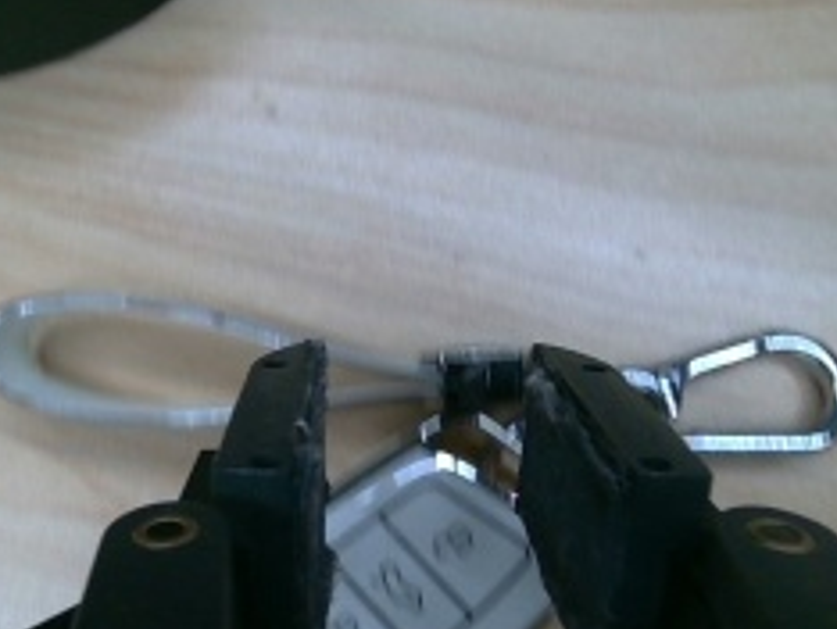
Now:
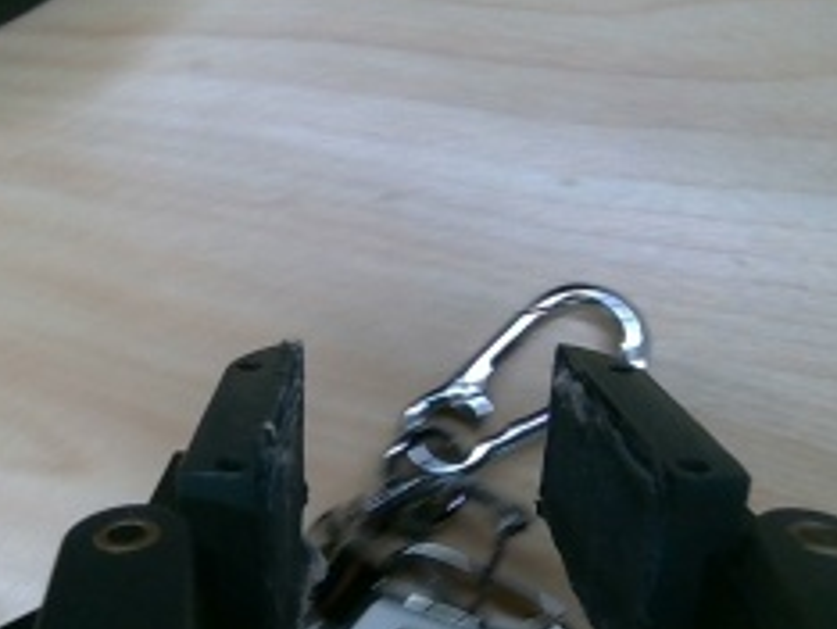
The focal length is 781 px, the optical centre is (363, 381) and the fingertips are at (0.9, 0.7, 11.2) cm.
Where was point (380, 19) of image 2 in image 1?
[458, 77]
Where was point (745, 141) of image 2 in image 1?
[819, 225]
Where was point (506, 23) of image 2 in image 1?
[583, 90]
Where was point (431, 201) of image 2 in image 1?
[502, 267]
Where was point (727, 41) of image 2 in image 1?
[803, 123]
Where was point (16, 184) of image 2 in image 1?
[78, 220]
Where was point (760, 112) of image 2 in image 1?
[833, 197]
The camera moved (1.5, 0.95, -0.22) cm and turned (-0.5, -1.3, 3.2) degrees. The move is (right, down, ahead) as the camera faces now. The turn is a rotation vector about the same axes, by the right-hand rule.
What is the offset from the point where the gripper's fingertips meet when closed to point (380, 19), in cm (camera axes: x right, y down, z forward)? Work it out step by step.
Match in image 1: (458, 77)
Lens distortion: small
Corrected for the turn = (458, 77) rotated by (0.5, 1.3, -3.2) degrees = (459, 63)
Disparity in x = 459 - 380 = 79 px
Pixels from centre = 459 - 363 = 96 px
Depth = (focal length * move right - pixels from centre * move ahead) / disparity = (781 * 1.5 - 96 * (-0.22)) / 79 = (1171.5 - (-21.12)) / 79 = 1192.62 / 79 = 15.1 cm
Right of the camera = (x - centre x) * depth / focal length = (380 - 363) * 15.1 / 781 = 0.3 cm
Down from the camera = (y - centre y) * depth / focal length = (19 - 381) * 15.1 / 781 = -7.0 cm
From the fingertips = (right, down, depth) - fingertips = (0.3, -7.0, 15.1) - (0.9, 0.7, 11.2) = (-0.6, -7.7, 3.9) cm
Between the fingers? no
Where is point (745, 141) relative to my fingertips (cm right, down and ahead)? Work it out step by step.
Match in image 1: (819, 225)
Lens distortion: small
Corrected for the turn = (819, 225) rotated by (0.5, 1.3, -3.2) degrees = (834, 190)
Disparity in x = 834 - 745 = 89 px
Pixels from centre = 834 - 363 = 471 px
Depth = (focal length * move right - pixels from centre * move ahead) / disparity = (781 * 1.5 - 471 * (-0.22)) / 89 = (1171.5 - (-103.62)) / 89 = 1275.12 / 89 = 14.3 cm
Right of the camera = (x - centre x) * depth / focal length = (745 - 363) * 14.3 / 781 = 7.0 cm
Down from the camera = (y - centre y) * depth / focal length = (141 - 381) * 14.3 / 781 = -4.4 cm
From the fingertips = (right, down, depth) - fingertips = (7.0, -4.4, 14.3) - (0.9, 0.7, 11.2) = (6.1, -5.1, 3.1) cm
Between the fingers? no
